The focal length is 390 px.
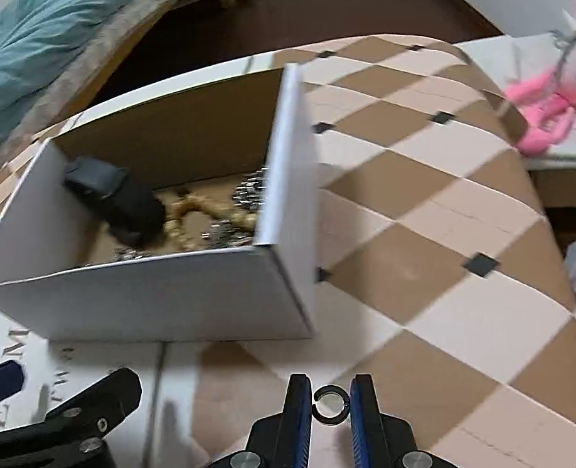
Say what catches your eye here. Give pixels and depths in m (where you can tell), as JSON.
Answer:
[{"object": "blue duvet", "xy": [19, 62]}, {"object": "round table", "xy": [427, 263], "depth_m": 0.178}, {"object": "small dark ring", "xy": [331, 404]}]

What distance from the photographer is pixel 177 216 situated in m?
0.23

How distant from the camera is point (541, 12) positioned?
74.9 cm

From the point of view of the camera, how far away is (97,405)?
120 millimetres

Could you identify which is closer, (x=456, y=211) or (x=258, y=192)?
(x=456, y=211)

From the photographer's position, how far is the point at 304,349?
0.549ft

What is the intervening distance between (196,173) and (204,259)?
0.463 feet

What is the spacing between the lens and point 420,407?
0.14 m

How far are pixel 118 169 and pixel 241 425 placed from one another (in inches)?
6.20

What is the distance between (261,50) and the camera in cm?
144.0

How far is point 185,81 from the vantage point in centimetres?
37.7

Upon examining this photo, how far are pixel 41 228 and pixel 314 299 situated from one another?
182 mm

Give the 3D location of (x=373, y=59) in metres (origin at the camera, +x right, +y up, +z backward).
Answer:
(0.071, 0.158, -0.316)

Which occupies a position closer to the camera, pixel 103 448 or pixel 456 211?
pixel 103 448

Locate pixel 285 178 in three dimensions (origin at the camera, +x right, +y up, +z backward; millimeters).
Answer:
(-1, 20, -138)

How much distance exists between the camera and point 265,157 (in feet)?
0.78

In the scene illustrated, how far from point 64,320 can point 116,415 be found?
0.08 meters

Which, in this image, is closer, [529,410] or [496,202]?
[529,410]
